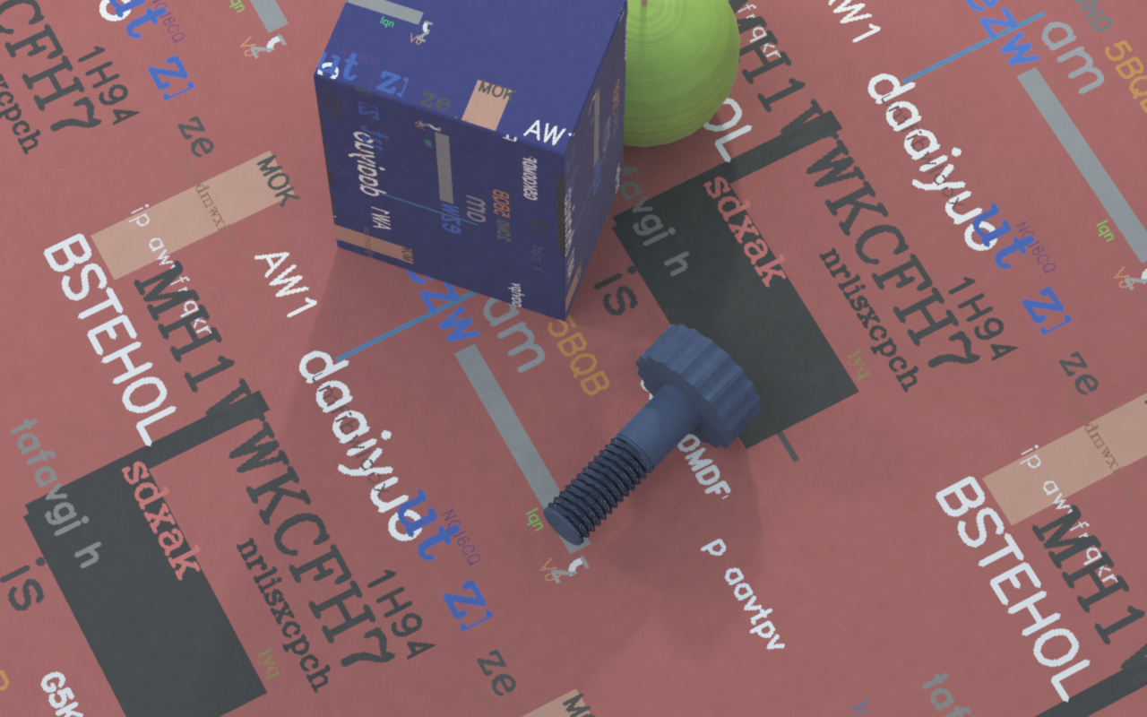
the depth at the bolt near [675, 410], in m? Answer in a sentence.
The bolt near [675, 410] has a depth from the camera of 1.32 m.

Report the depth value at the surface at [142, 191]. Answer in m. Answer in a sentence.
The surface at [142, 191] is at a depth of 1.40 m.

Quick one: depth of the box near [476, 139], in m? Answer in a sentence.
From the lens, the box near [476, 139] is about 1.25 m away.

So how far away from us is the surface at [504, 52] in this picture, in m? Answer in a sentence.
The range from the camera to the surface at [504, 52] is 1.26 m.

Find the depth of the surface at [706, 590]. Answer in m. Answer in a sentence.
Seen from the camera, the surface at [706, 590] lies at a depth of 1.33 m.

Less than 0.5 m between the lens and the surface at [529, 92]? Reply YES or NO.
NO

